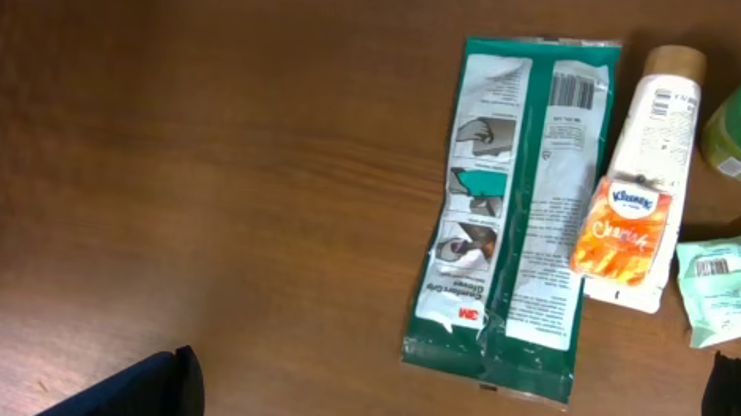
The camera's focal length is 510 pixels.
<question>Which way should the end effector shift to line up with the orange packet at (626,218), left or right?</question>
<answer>right</answer>
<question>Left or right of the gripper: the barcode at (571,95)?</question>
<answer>right</answer>
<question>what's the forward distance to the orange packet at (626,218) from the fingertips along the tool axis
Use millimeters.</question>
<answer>272</answer>
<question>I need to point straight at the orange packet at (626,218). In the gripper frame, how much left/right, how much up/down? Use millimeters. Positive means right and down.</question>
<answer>(139, 102)</answer>
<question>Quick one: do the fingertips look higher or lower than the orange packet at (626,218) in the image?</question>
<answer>lower</answer>
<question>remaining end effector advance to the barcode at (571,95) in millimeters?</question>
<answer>365</answer>
